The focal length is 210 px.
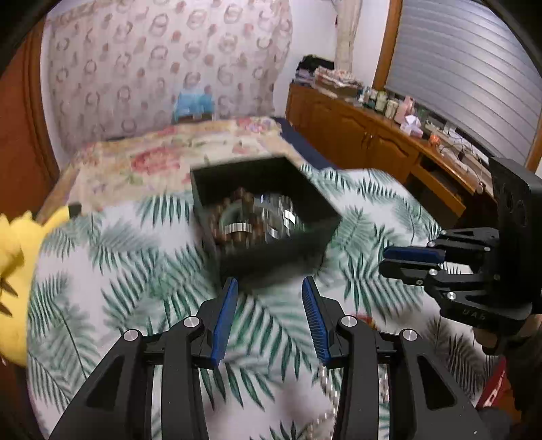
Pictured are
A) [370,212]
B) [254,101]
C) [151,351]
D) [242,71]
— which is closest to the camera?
[151,351]

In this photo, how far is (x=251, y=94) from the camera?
1711mm

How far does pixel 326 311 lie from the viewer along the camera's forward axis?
86 mm

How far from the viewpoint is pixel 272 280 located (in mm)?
207

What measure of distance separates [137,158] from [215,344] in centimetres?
111.2

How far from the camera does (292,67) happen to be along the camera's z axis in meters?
1.661

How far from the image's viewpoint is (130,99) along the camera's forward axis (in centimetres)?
123.5

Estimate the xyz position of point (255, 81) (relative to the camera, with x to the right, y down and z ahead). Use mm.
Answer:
(-147, -1427, 1628)

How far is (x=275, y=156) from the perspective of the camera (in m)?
0.261

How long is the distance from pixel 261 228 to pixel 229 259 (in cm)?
7.0

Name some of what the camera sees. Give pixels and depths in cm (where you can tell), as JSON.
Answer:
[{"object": "silver chain", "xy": [327, 389]}, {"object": "black box", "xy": [264, 216], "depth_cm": 23.2}]

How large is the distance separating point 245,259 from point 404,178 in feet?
4.185

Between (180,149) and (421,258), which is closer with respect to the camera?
(421,258)

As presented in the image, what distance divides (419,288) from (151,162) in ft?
3.524

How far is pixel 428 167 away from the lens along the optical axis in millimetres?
964

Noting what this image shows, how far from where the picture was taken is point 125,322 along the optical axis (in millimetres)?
148

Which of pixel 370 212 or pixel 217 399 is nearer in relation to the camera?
pixel 217 399

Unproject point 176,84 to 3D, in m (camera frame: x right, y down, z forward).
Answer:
(-0.833, -1.299, 1.374)
